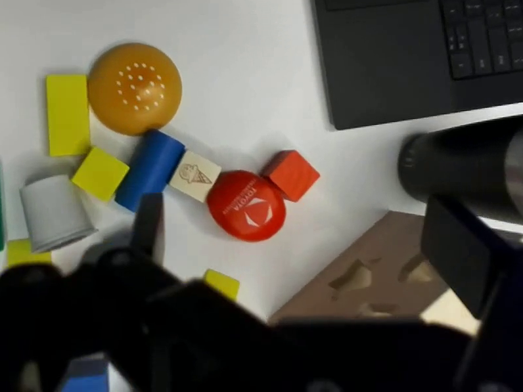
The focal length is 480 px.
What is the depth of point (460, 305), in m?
0.265
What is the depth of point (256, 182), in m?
0.363
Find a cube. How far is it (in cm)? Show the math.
Position in the image: (194, 176)
Endpoints: (177, 167), (212, 185)
Size in the image = √((212 − 177)² + (185 − 167)²) = 39 px
Physical size ≈ 3.0 cm
Distance = focal length × physical size / size in the image = 480 × 3.0 / 39 = 36.9 cm
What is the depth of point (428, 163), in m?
0.382
